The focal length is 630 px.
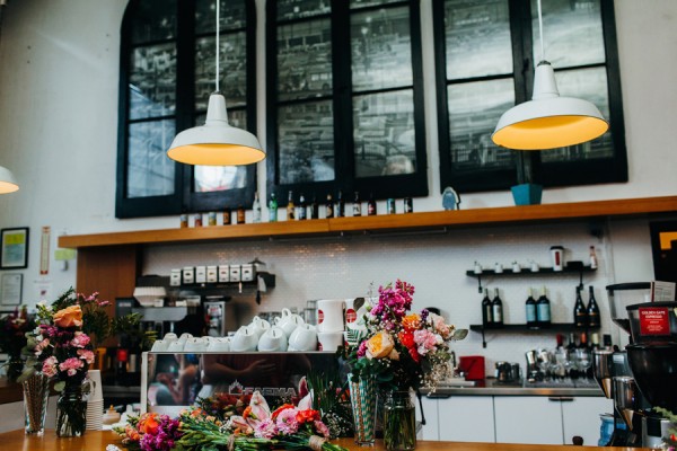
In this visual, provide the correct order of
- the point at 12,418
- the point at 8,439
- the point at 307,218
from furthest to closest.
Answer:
the point at 307,218
the point at 12,418
the point at 8,439

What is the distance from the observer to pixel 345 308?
2.41 metres

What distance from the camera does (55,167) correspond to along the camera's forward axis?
5.92 meters

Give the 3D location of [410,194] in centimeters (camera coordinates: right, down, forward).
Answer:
(56, -24, 493)

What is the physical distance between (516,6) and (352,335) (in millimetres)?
3858

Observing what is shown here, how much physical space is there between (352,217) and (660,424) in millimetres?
2966

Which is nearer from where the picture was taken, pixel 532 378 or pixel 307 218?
pixel 532 378

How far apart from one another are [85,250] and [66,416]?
3.42 meters

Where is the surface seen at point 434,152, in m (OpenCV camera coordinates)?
(0.76, -0.58, 4.99)

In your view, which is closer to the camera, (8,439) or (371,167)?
(8,439)

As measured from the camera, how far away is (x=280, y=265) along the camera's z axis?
205 inches

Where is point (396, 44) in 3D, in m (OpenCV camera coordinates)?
(0.48, -1.49, 5.20)

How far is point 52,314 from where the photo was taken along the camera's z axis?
2.35m

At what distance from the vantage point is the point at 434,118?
5031 millimetres

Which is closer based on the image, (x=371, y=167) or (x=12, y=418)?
(x=12, y=418)

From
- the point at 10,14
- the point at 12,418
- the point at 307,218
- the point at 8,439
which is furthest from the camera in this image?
the point at 10,14

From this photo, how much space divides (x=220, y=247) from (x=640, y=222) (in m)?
3.29

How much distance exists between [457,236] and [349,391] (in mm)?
2907

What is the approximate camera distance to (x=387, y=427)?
1889 millimetres

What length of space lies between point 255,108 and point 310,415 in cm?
395

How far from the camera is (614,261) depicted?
4.51 metres

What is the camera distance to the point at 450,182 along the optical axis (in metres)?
4.85

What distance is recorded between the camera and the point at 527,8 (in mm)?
4922
